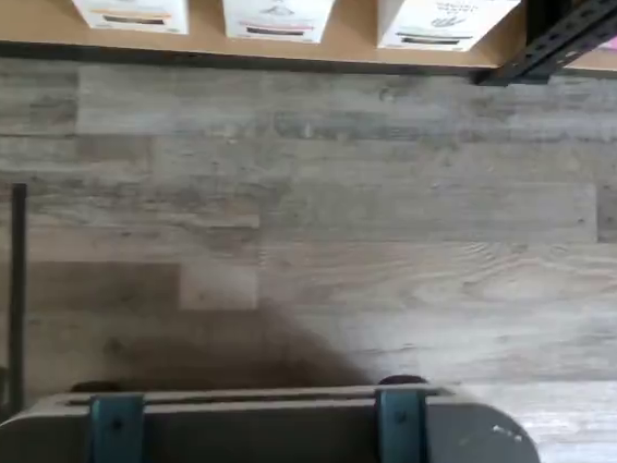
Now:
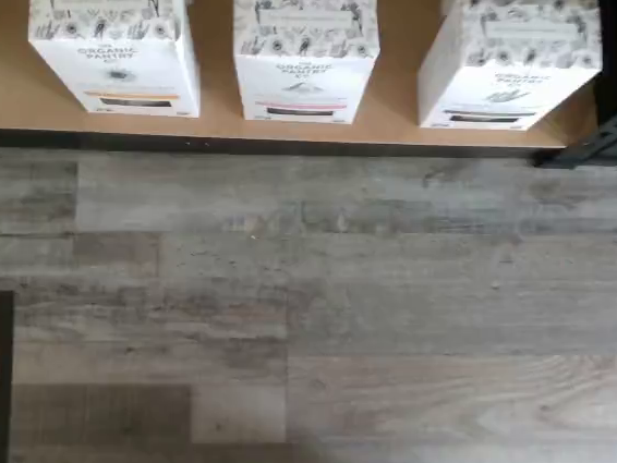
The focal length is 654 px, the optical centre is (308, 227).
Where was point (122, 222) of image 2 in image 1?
[118, 126]
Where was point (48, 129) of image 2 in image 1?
[54, 41]
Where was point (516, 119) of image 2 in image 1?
[456, 41]
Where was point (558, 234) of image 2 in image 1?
[489, 143]
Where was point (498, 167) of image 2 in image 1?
[442, 84]
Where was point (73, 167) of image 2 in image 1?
[75, 76]
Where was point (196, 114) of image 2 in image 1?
[185, 32]
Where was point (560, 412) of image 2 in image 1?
[482, 287]
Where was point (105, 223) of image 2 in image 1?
[103, 126]
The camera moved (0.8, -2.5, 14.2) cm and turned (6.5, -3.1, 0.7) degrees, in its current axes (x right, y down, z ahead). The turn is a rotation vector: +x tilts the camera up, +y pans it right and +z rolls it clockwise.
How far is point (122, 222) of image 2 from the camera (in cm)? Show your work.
In image 1: (118, 126)
Lens distortion: small
With the camera's turn undone = (118, 126) rotated by (-6.5, 3.1, -0.7) degrees = (157, 204)
Shift in x = 157 − 122 = 35 px
Pixels from centre = 157 − 308 = -151 px
Depth = (focal length × move right − pixels from centre × move ahead) ÷ shift = (654 × 0.8 − (-151) × 14.2) ÷ 35 = (523.2 − (-2144.2)) ÷ 35 = 2667.4 ÷ 35 = 76.2 cm
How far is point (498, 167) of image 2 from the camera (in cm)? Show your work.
In image 1: (442, 84)
Lens distortion: small
With the camera's turn undone = (442, 84) rotated by (-6.5, 3.1, -0.7) degrees = (475, 157)
Shift in x = 475 − 498 = -23 px
Pixels from centre = 475 − 308 = 167 px
Depth = (focal length × move right − pixels from centre × move ahead) ÷ shift = (654 × 0.8 − 167 × 14.2) ÷ (-23) = (523.2 − 2371.4) ÷ (-23) = -1848.2 ÷ (-23) = 80.4 cm
